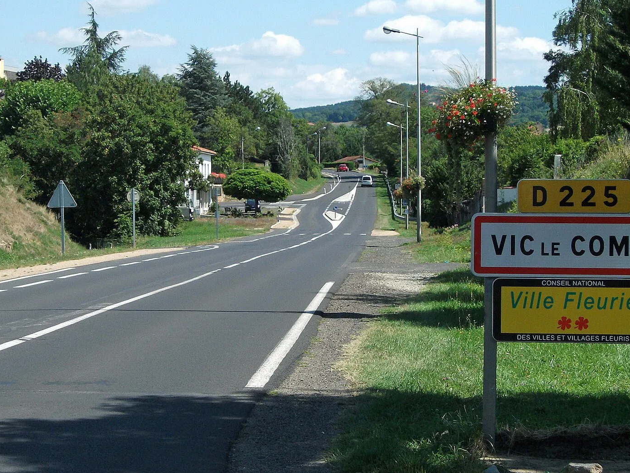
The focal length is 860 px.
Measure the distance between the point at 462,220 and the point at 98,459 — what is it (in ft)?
162

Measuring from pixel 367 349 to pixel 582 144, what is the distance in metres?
31.4

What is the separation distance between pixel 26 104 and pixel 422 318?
67918 millimetres

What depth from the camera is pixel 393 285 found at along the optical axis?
820 inches

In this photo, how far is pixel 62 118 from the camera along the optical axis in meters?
64.2

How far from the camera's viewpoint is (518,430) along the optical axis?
20.7 feet

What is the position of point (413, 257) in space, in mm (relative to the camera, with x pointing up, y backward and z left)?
(-790, -32719, -3720)

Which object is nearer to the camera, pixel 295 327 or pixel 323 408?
pixel 323 408

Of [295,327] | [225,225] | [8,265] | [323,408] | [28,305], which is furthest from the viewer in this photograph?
[225,225]

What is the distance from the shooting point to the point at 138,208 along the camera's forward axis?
54.9 metres

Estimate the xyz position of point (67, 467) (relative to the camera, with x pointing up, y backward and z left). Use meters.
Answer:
(-1.64, -6.04, 1.76)

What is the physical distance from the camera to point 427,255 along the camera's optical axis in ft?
107

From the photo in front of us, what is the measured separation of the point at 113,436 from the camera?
6872 mm

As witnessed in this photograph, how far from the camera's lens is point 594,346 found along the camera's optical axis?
10.5 metres

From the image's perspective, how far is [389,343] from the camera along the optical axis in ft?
37.5

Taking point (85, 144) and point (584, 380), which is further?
point (85, 144)

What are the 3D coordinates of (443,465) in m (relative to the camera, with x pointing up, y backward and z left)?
(-1.52, -5.74, -0.86)

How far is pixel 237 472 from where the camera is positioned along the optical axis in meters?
6.05

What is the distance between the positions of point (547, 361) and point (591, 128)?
35306mm

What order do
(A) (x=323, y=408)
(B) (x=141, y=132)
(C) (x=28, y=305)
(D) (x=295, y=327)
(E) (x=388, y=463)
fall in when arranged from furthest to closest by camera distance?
1. (B) (x=141, y=132)
2. (C) (x=28, y=305)
3. (D) (x=295, y=327)
4. (A) (x=323, y=408)
5. (E) (x=388, y=463)

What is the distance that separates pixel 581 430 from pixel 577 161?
99.7 feet

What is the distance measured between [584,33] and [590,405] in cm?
3785
